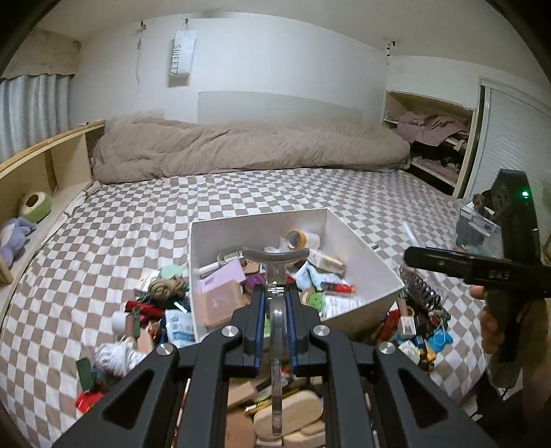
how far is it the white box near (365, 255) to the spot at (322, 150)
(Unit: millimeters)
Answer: 830 millimeters
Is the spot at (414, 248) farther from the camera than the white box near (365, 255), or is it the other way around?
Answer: The white box near (365, 255)
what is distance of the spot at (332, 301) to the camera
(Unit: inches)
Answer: 14.2 inches
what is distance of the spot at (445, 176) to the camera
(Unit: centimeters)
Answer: 102.6 centimeters
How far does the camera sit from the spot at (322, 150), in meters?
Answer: 1.037 meters
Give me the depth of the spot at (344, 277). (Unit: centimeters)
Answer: 44.4 centimeters
